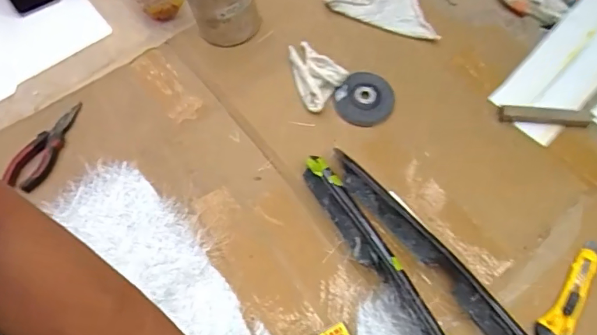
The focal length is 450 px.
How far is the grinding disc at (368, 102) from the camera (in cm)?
70.2
